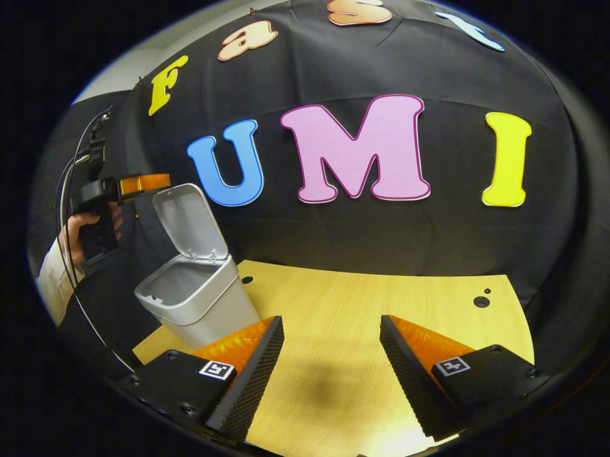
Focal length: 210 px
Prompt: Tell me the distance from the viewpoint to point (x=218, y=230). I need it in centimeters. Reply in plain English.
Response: I'd say 39.9 centimeters.

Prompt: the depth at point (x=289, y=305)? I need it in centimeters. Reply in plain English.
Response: Its depth is about 63.0 centimeters.

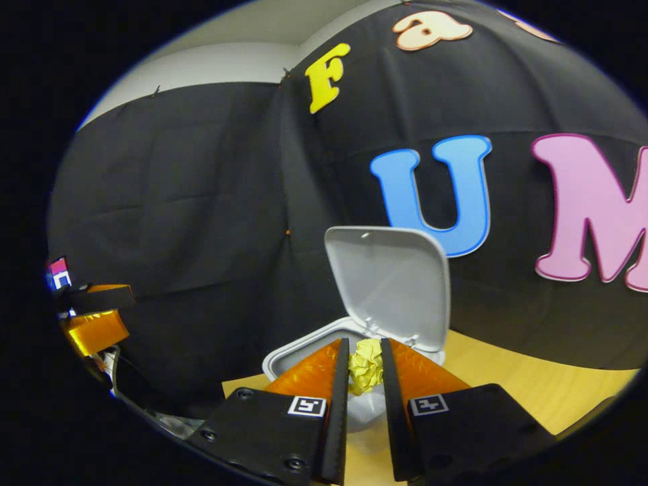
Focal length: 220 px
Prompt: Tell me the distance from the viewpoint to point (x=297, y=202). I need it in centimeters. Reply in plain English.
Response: I'd say 87.7 centimeters.

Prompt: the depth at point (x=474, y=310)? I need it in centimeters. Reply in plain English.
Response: Its depth is about 48.1 centimeters.

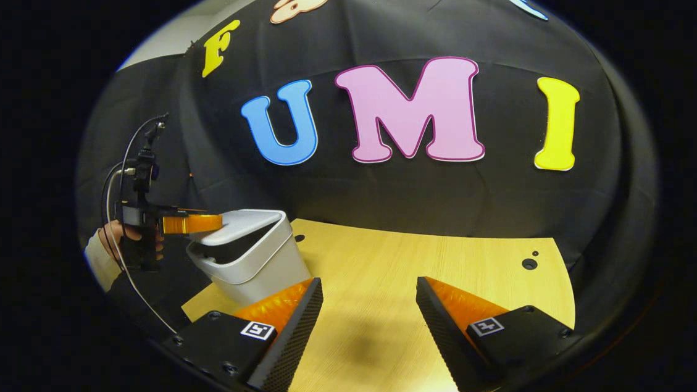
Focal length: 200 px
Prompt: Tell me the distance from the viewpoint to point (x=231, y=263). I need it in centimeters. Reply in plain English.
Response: I'd say 27.9 centimeters.

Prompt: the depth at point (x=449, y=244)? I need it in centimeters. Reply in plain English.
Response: Its depth is about 59.7 centimeters.

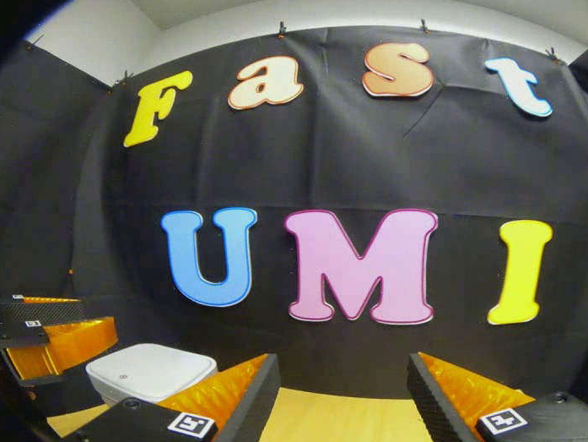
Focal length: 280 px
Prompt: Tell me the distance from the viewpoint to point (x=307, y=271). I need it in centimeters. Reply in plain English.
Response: I'd say 66.3 centimeters.

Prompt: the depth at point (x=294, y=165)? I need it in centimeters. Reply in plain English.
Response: Its depth is about 68.9 centimeters.

